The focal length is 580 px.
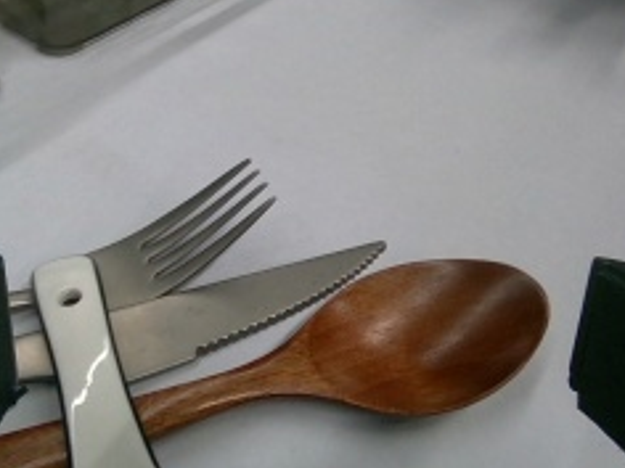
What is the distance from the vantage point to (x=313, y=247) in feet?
0.585

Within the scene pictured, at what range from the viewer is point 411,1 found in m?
0.305

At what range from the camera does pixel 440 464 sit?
0.141 metres

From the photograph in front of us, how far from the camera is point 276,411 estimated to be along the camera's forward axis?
14.0 centimetres

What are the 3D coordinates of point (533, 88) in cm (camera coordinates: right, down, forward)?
(9.6, -6.5, 26.8)

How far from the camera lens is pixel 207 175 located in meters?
0.190

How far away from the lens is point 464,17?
0.995ft

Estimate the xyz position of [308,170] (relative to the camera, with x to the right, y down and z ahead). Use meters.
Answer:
(-0.002, -0.022, 0.201)

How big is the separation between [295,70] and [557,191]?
0.111 m

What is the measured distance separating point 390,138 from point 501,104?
62mm

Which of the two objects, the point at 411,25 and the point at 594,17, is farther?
the point at 594,17

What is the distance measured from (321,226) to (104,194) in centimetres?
7.0

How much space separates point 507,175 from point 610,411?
14.8cm

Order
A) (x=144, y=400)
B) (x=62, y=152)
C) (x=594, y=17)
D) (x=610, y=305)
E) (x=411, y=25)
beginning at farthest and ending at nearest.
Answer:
(x=594, y=17), (x=411, y=25), (x=62, y=152), (x=144, y=400), (x=610, y=305)

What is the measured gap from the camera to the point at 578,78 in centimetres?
28.3

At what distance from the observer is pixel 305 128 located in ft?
0.711

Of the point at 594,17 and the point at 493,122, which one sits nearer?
the point at 493,122

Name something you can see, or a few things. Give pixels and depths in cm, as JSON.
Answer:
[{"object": "metal fork", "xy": [192, 236], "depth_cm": 17.1}, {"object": "white ceramic spoon", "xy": [88, 408], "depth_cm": 11.5}, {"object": "wooden spoon", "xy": [369, 350], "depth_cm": 14.6}, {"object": "serrated knife", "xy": [237, 315], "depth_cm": 15.4}]
